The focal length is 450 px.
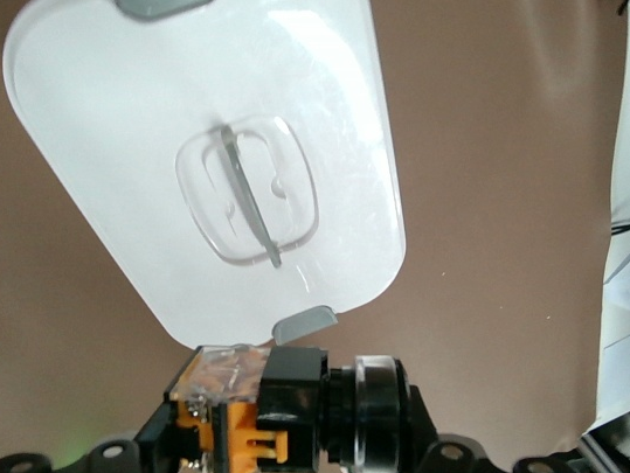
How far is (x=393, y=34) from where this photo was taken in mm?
468

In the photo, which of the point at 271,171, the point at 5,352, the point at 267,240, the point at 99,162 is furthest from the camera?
the point at 5,352

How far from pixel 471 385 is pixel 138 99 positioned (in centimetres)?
82.5

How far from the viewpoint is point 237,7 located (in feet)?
0.919

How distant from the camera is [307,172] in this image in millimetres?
360

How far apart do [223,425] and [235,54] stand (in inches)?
9.67

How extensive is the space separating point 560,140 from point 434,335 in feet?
1.187

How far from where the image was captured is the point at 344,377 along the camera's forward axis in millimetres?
132

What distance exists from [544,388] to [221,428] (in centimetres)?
104.8

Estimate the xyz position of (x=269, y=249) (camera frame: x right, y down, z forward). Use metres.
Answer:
(-0.038, 0.011, 0.386)

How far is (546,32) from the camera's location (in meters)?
0.505

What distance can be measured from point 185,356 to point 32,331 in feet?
0.626

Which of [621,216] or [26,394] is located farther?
[621,216]

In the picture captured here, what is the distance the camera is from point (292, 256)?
0.395 m

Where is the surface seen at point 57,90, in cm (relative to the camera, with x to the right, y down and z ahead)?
(-15.7, -8.9, 28.0)

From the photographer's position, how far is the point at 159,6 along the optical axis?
26.8 cm

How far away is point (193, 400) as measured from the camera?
0.394ft

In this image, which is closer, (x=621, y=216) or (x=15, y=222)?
(x=15, y=222)

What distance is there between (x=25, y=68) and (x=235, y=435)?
0.261 m

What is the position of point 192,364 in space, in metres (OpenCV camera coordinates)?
(-0.037, 0.039, 0.138)

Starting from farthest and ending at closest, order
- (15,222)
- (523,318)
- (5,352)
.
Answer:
(523,318) > (5,352) > (15,222)

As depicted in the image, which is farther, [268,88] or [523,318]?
[523,318]

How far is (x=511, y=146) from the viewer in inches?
23.05
